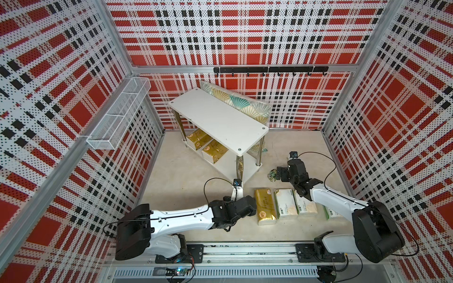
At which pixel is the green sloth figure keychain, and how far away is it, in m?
(272, 176), 0.986 m
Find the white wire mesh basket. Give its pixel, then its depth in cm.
(106, 134), 69.8 cm
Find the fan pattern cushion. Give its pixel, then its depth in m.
(260, 112), 0.811 m
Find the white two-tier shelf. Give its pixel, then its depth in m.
(228, 140), 0.719 m
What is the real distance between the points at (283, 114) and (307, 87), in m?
0.25
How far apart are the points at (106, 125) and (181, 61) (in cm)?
47.2
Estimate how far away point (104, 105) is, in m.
0.74
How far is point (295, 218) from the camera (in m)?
0.84
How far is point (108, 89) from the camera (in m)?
0.77
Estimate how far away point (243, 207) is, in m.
0.57
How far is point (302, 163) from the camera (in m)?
0.69
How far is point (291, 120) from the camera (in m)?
1.24
